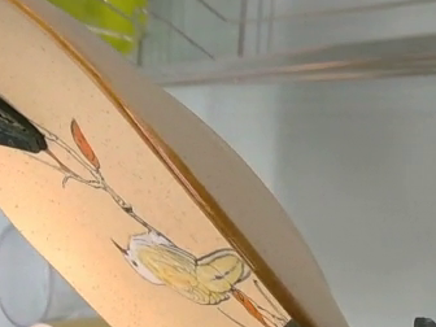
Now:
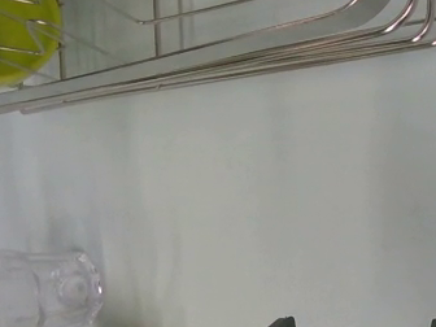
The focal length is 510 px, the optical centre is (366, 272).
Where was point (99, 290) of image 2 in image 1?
hidden
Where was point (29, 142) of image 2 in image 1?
hidden
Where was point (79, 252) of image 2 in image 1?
hidden
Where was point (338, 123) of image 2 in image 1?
[405, 135]
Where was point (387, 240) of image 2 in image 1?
out of view
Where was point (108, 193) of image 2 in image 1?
hidden
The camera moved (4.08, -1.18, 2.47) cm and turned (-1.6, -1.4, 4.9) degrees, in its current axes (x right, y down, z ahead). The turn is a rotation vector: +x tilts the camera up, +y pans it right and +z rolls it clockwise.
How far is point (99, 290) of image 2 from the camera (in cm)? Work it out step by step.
Match in image 1: hidden, so can't triangulate
Depth by eye ≈ 42.9 cm
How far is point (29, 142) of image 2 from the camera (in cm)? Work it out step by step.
Match in image 1: hidden, so can't triangulate
Depth by eye ≈ 45.4 cm
